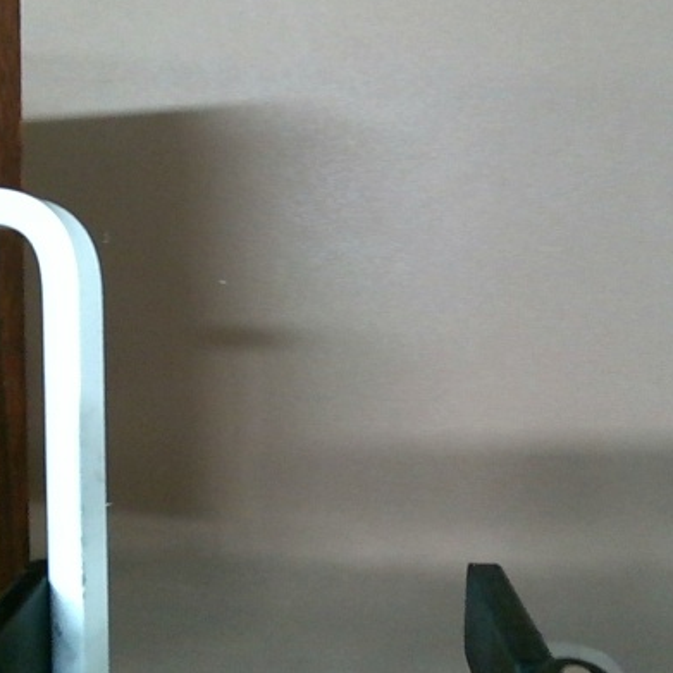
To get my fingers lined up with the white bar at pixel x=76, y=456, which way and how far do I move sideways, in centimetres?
left 3.6

